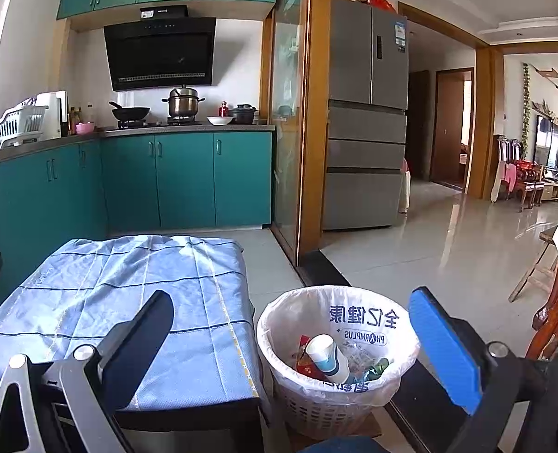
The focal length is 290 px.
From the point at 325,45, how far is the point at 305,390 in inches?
64.41

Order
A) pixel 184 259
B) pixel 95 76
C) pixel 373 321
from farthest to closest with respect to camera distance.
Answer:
pixel 95 76 > pixel 184 259 > pixel 373 321

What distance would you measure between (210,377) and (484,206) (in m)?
4.018

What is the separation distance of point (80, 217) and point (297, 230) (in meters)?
1.326

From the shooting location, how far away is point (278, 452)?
0.488m

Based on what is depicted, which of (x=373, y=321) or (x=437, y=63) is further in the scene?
(x=437, y=63)

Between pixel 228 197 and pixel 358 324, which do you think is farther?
pixel 228 197

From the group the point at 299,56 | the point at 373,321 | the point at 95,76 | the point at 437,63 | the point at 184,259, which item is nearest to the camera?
the point at 373,321

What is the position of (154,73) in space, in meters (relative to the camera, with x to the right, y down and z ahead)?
(-1.061, -1.254, 1.959)

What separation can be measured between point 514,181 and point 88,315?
173.22 inches

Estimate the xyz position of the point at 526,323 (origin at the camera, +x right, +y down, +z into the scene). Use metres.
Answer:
(1.273, 0.534, 0.993)

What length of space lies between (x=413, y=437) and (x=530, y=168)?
436.2 centimetres

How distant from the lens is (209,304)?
504mm

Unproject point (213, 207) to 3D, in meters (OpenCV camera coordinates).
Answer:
(-0.485, -0.140, 2.079)

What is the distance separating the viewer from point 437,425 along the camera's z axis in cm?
55.6

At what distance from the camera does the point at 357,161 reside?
2.046 meters

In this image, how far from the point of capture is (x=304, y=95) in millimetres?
1362

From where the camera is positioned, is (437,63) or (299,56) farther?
(437,63)

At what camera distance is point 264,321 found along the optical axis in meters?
0.477

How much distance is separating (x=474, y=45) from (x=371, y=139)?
3141mm

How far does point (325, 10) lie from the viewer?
128.2 cm

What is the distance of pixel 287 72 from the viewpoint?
5.504 feet

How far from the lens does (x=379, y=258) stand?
1812mm
